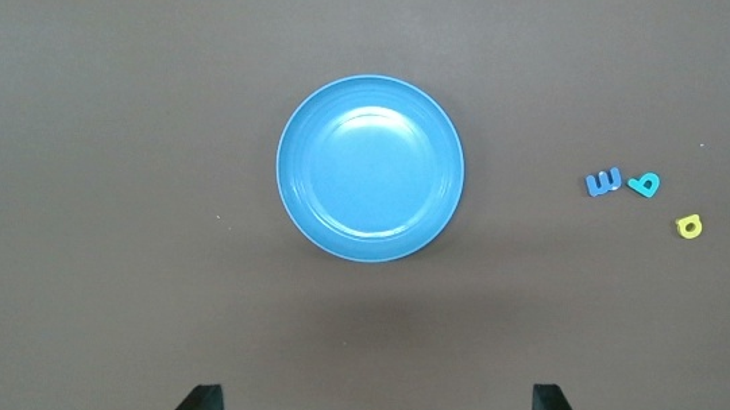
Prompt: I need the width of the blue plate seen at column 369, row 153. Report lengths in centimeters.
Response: Best guess: 19.6cm.

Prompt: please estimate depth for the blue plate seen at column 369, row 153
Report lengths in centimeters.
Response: Approximately 56.2cm.

